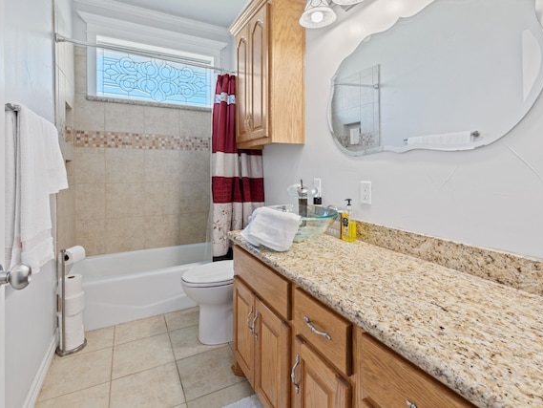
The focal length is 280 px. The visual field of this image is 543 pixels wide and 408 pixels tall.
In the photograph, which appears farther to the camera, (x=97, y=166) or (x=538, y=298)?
(x=97, y=166)

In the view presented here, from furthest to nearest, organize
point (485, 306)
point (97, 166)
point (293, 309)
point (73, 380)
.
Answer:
point (97, 166), point (73, 380), point (293, 309), point (485, 306)

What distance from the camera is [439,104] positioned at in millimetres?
1092

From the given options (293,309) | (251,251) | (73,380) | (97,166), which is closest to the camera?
(293,309)

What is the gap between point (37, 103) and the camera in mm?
1509

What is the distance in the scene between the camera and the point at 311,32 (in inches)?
71.1

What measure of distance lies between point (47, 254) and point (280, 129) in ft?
4.51

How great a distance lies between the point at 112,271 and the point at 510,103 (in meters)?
3.08

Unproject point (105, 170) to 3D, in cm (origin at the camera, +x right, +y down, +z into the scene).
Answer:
(-158, -32, 270)

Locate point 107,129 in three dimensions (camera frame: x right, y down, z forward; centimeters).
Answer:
(-155, -70, 268)

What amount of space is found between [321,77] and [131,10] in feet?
6.82

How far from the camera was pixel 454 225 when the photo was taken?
106cm

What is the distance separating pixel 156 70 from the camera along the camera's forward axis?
9.45ft

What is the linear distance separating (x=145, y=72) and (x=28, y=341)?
2469 millimetres

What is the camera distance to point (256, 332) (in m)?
1.29

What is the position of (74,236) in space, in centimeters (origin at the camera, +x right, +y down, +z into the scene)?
(-177, 29, 256)

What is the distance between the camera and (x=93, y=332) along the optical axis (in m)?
2.08

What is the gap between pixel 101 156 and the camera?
2679 millimetres

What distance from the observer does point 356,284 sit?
87 cm

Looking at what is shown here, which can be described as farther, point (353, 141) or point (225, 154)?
point (225, 154)

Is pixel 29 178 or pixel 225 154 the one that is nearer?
pixel 29 178

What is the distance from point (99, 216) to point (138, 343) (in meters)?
1.34

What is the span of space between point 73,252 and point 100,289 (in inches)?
16.1
